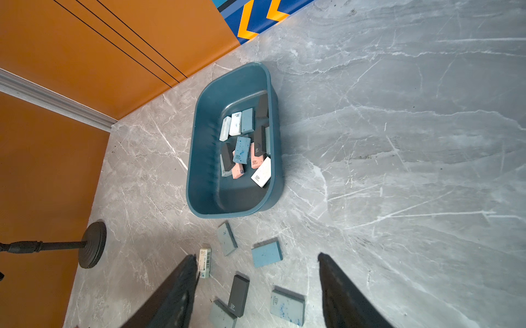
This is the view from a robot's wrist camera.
In its own camera frame, must the tool tip rise or drop to point straight at the pale blue eraser at (287, 306)? Answer in a sentence.
Answer: It has to go down to point at the pale blue eraser at (287, 306).
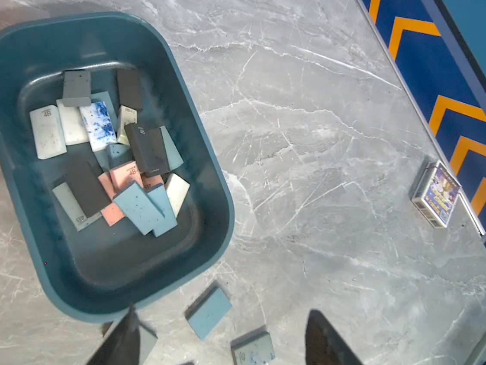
In its own camera frame, must the tool tip rise or drop to point straight at the grey eraser at (253, 353)? Answer in a sentence.
Answer: It has to go down to point at the grey eraser at (253, 353).
